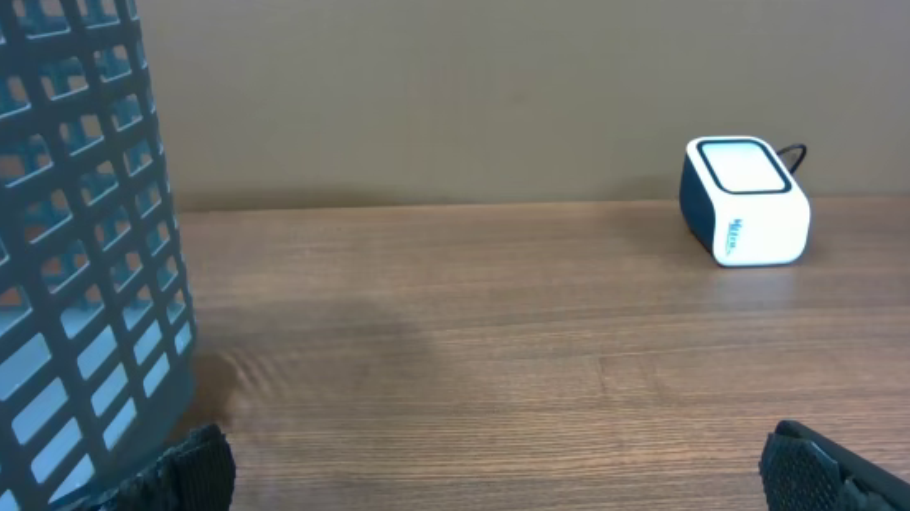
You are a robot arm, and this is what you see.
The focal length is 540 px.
<question>How far forward must the end effector still travel before its fingertips draw level with the basket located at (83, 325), in cm? A rough figure will do.</question>
<answer>About 12cm.</answer>
<question>Must the end effector translate rightward to align with the basket?</question>
<answer>No.</answer>
